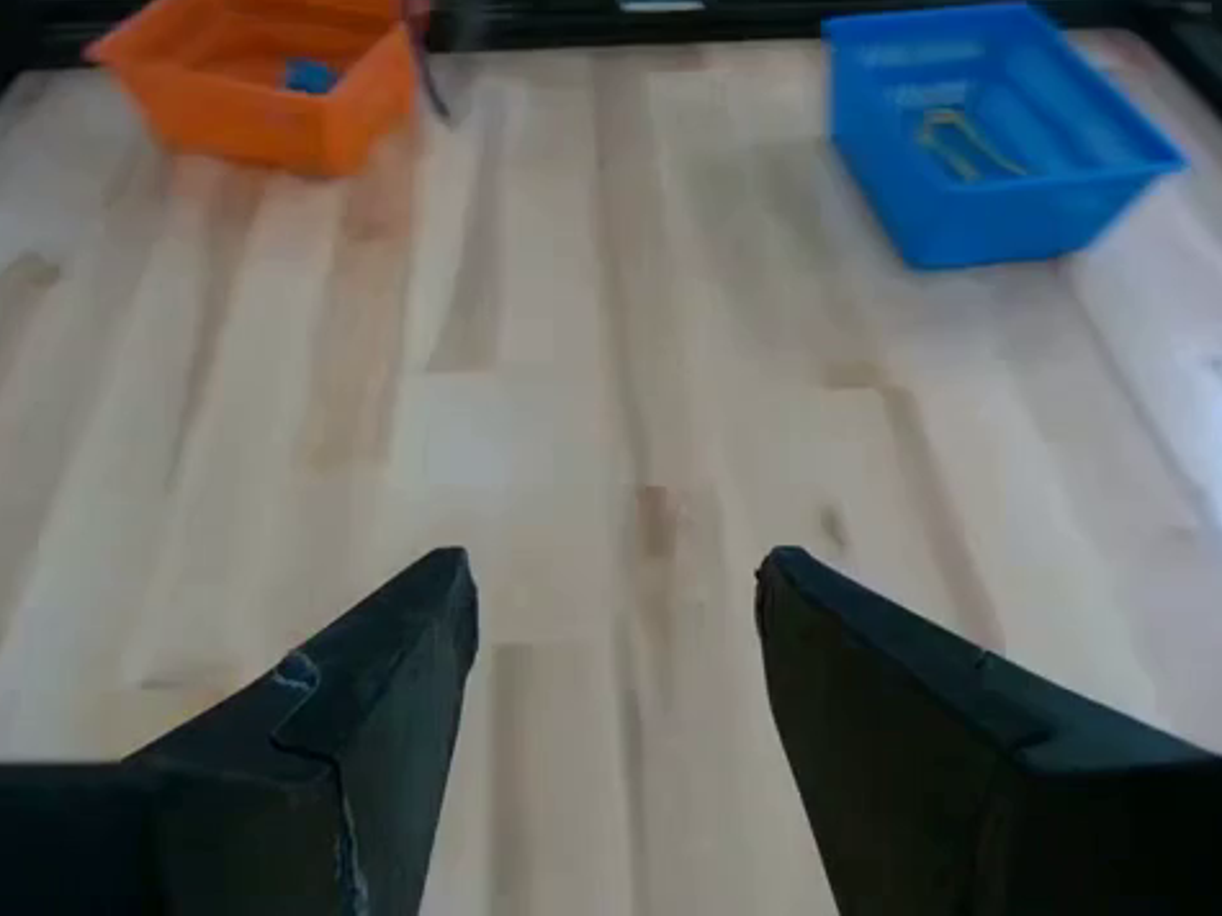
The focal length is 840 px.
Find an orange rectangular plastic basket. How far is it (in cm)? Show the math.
Location: (189, 78)
Opposite edges: (124, 82), (412, 82)
Apparent span = 412 - 124 = 288 px
Real span ~ 15.4 cm
Distance from the camera = focal length * real span / apparent span = 840 * 15.4 / 288 = 44.9 cm
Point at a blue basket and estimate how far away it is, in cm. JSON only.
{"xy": [1002, 153], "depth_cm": 45.1}
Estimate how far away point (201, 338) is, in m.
0.388
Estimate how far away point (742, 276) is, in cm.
40.2
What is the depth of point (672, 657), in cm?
28.6
